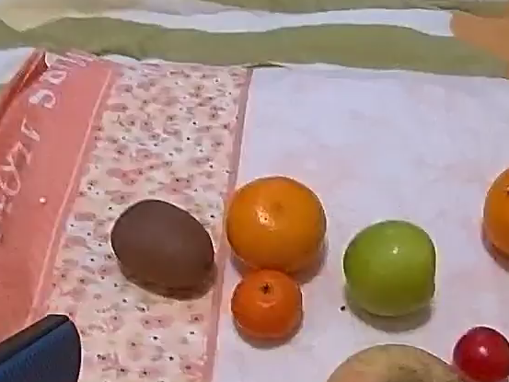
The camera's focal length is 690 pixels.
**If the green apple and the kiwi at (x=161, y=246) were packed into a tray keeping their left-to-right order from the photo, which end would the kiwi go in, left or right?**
Left

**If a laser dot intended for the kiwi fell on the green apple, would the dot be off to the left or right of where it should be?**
Right

